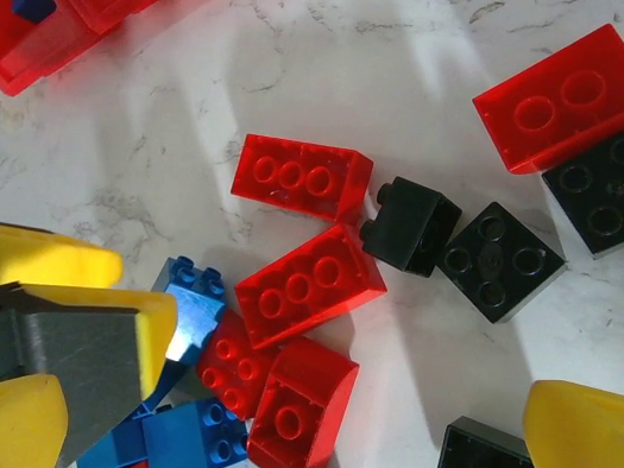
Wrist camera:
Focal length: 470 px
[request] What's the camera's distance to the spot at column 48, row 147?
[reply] It's about 378 millimetres away.
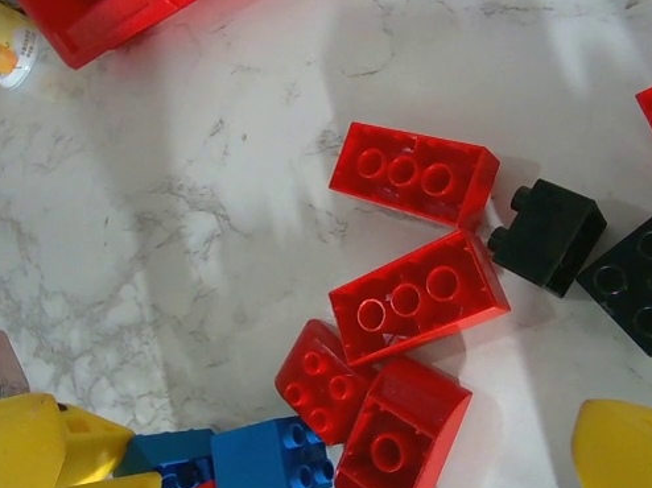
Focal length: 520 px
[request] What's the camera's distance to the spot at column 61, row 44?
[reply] It's about 366 millimetres away.
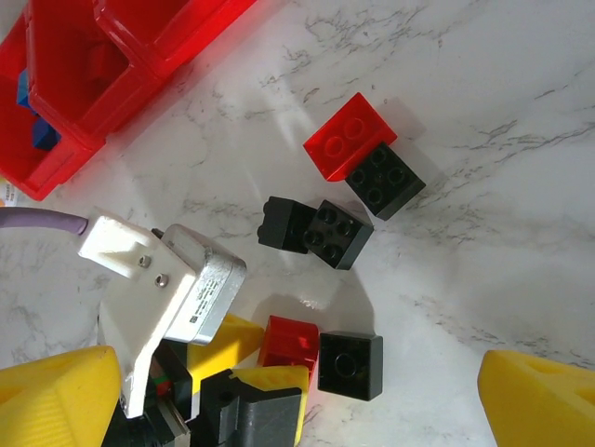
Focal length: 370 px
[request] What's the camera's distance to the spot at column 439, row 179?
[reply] It's about 209 millimetres away.
